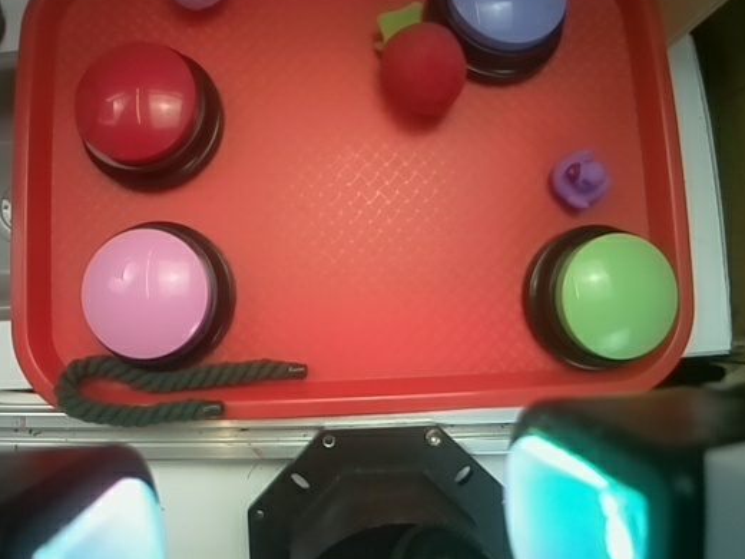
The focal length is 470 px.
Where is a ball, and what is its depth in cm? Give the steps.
Location: (424, 66)
Edges: (423, 23), (423, 115)
Apparent span = 115 - 23 = 92 px
True span ≈ 4.9 cm
Distance from the camera = focal length × true span / apparent span = 470 × 4.9 / 92 = 25.0 cm
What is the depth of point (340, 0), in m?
0.295
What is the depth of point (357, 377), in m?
0.285
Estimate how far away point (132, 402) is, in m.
0.274
